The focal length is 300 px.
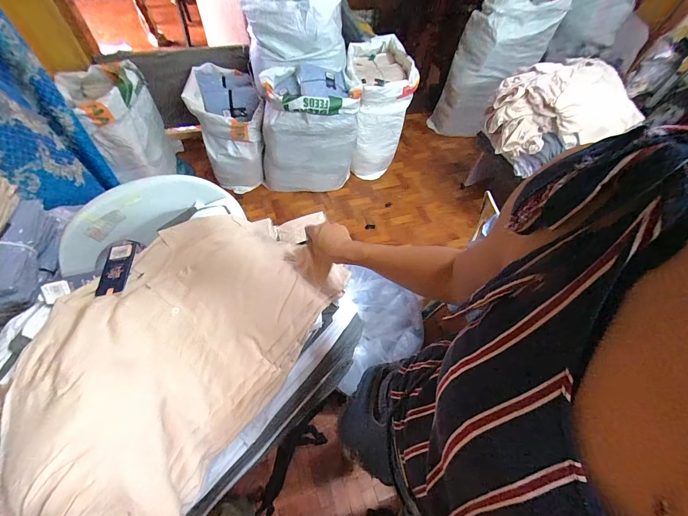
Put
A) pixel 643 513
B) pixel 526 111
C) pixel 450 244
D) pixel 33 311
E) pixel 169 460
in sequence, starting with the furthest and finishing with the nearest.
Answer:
pixel 450 244 > pixel 526 111 > pixel 33 311 > pixel 169 460 > pixel 643 513

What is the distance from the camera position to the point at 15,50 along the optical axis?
890 millimetres

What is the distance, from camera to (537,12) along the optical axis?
1.52 metres

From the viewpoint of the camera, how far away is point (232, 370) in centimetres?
52.9

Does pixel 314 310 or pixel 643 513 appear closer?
pixel 643 513

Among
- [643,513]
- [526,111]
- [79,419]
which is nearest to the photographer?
[643,513]

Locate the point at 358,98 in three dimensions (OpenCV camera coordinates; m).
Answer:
(0.062, -0.672, 1.275)

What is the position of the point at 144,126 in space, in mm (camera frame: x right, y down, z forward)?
(-910, -601, 1377)

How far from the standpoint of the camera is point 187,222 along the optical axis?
1.975 ft

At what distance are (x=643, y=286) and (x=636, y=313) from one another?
0.01 meters

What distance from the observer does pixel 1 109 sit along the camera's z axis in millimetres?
797

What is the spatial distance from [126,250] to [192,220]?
0.13 meters

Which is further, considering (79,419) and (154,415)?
(154,415)

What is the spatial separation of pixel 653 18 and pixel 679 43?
0.75 m

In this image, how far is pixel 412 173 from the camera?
1.82 metres

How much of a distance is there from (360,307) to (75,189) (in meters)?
1.09

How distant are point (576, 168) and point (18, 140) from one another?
4.211ft

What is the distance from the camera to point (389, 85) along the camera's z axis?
139.3cm

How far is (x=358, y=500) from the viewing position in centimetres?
99.1

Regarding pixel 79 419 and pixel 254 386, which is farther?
pixel 254 386

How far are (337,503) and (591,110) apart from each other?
65.84 inches

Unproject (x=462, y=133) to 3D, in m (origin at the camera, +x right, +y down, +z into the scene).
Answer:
(0.805, -0.846, 2.042)

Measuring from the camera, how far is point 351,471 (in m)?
1.04
